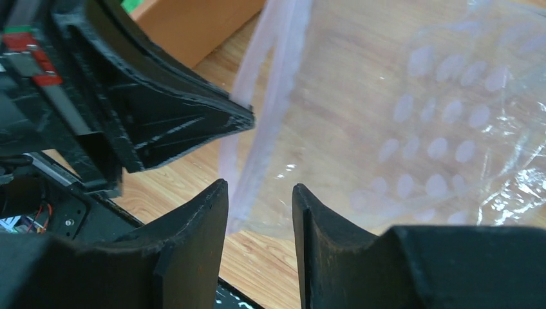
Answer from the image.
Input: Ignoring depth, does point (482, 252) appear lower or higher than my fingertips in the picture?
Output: lower
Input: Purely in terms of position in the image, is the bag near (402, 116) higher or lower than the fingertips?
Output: higher
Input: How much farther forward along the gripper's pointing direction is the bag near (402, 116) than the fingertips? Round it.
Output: approx. 0.17 m
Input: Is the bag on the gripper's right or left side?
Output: right
